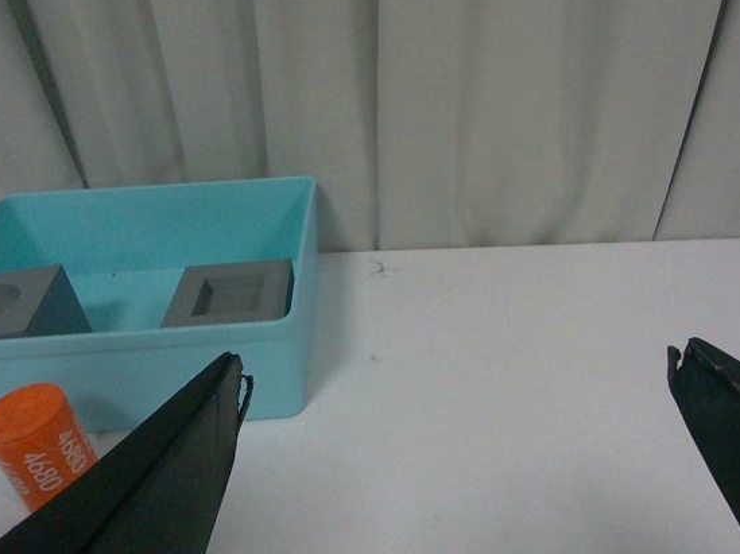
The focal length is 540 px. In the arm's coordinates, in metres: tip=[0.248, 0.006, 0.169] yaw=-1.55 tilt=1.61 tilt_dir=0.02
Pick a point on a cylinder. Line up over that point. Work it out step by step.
Cylinder: at (37, 445)
Going straight down, the gripper lands: below the picture
Offset right in the picture ≈ -0.225 m
Offset up in the picture ≈ 0.141 m
Picture right, in the arm's axes = (cos(yaw), sin(yaw)) = (cos(-1.55), sin(-1.55)) = (0.021, -1.000)
Picture up, in the arm's axes = (-sin(yaw), cos(yaw)) = (1.000, 0.021)
Move = offset right × picture right + offset up × picture up = -0.225 × (0.021, -1.000) + 0.141 × (1.000, 0.021) = (0.136, 0.228) m
New position = tip + move = (0.248, 0.006) + (0.136, 0.228) = (0.384, 0.234) m
Distance to move = √(0.136² + 0.228²) = 0.265 m
Already lined up (within 0.02 m)? 0.265 ≥ 0.02, so no
